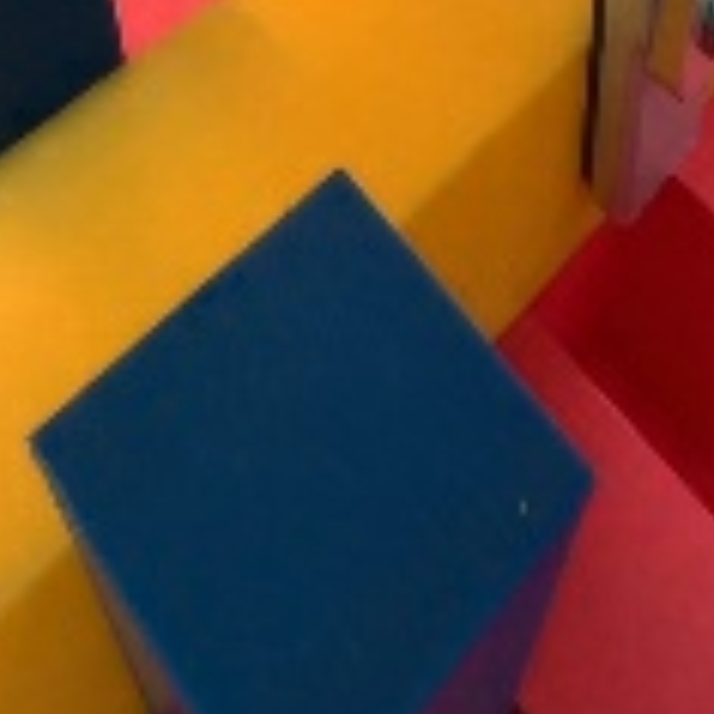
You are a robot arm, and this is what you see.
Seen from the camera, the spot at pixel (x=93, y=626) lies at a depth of 9.7 cm.
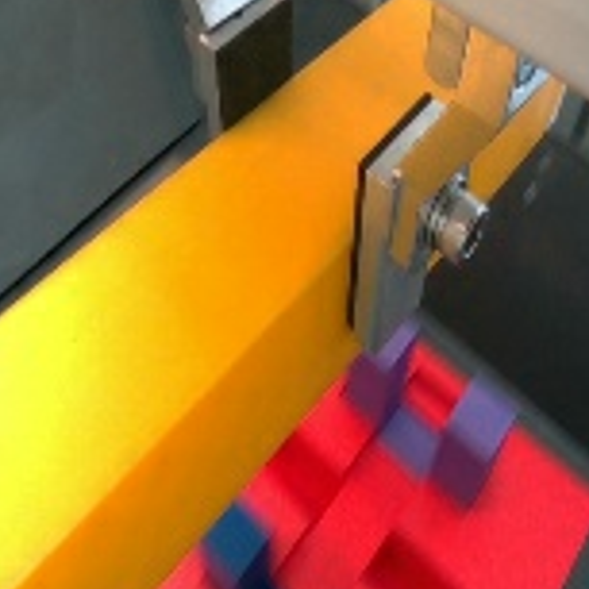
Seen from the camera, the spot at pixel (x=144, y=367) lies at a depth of 11.9 cm.
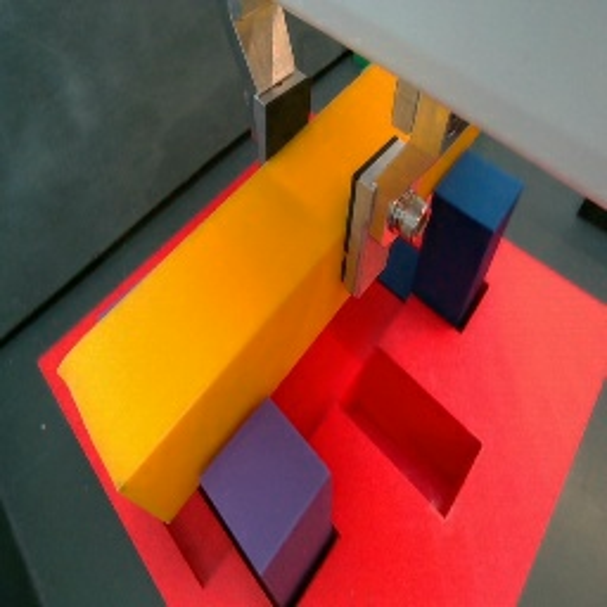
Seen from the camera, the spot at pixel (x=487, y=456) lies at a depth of 16.9 cm.
